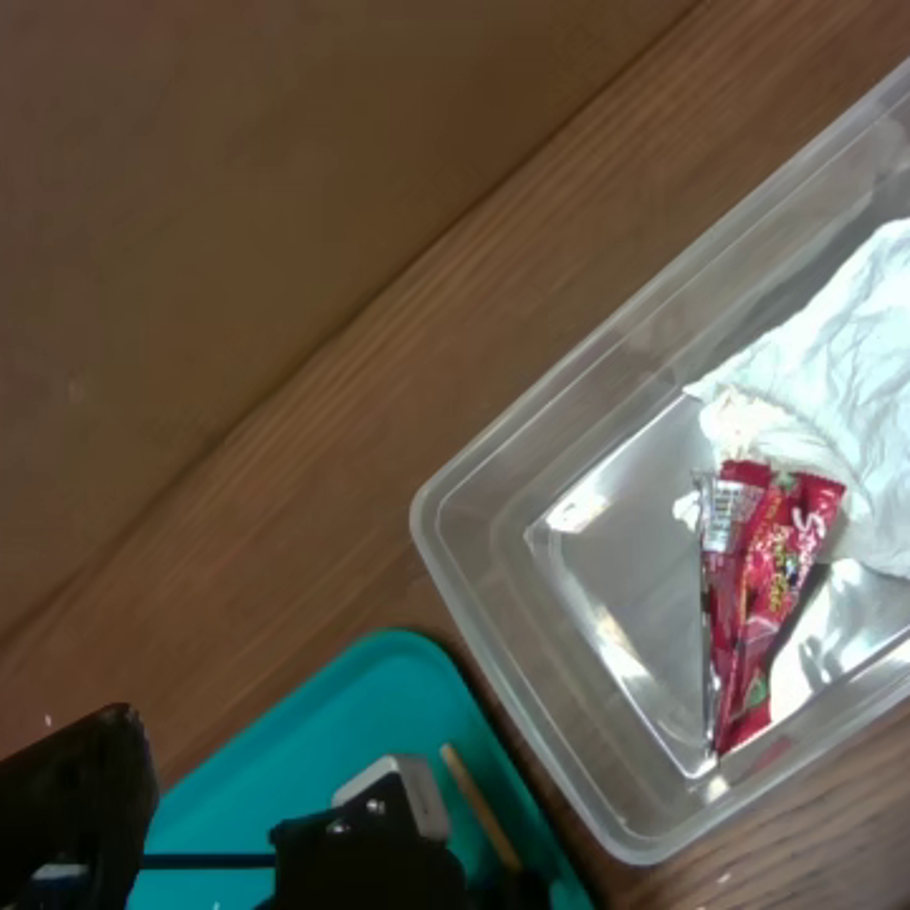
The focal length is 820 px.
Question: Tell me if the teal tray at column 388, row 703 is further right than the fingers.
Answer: no

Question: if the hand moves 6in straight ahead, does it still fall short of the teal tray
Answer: yes

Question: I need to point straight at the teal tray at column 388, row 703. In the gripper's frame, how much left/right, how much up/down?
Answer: left by 3.6in; down by 10.4in

